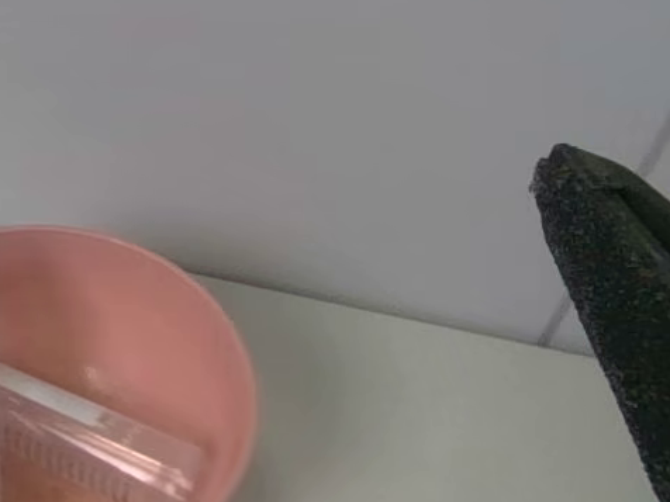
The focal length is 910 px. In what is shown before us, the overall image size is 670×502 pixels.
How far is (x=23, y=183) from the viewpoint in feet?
1.385

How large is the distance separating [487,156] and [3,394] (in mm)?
222

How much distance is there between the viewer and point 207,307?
1.126ft

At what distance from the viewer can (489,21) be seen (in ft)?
1.187

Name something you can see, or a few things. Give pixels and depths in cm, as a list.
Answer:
- pink bowl (111, 307): 36.5 cm

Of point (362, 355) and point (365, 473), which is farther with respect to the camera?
point (362, 355)

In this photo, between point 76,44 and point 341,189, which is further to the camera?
point 341,189

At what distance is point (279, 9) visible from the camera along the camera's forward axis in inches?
14.02

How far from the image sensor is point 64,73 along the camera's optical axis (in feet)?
1.234

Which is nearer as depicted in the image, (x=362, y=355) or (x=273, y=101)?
(x=273, y=101)

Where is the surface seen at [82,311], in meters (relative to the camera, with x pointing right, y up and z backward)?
(-0.104, -0.026, -0.367)

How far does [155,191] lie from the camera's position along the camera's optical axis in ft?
1.392

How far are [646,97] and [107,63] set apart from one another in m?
0.212

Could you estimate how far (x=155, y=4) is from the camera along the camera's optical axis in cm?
35.4

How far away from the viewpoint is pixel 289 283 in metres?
0.465

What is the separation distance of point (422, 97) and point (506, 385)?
146mm

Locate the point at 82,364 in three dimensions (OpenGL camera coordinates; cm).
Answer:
(-10.5, -4.9, -37.3)

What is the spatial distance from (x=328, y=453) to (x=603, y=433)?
4.93 inches
